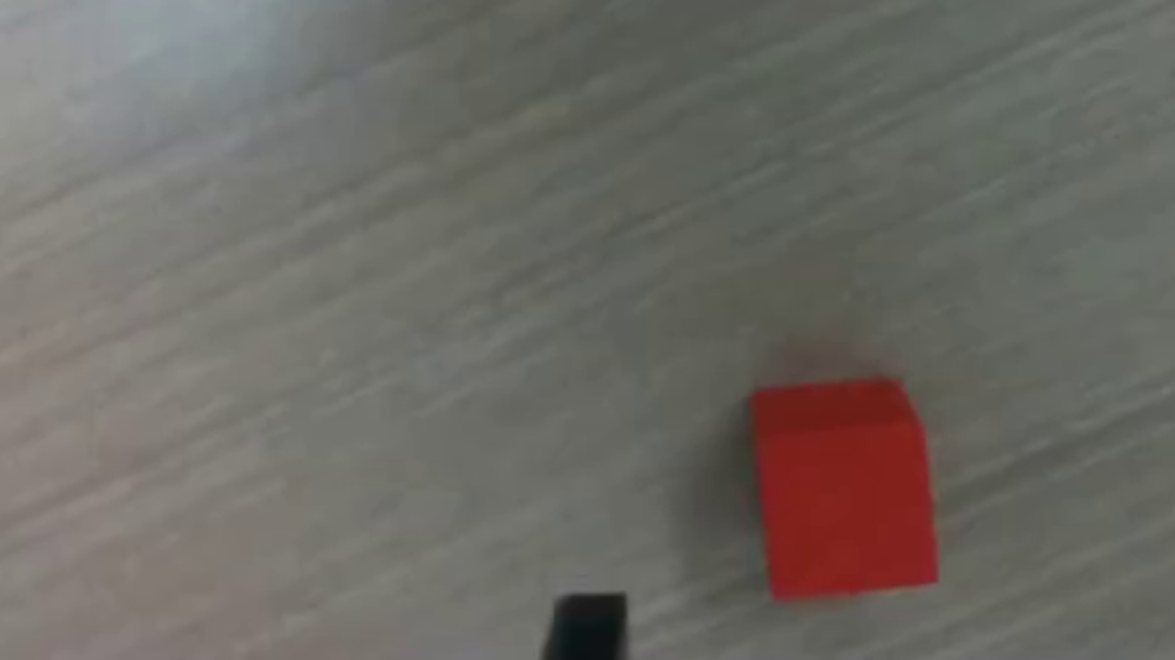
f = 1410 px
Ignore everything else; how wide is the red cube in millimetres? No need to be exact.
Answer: roughly 25 mm
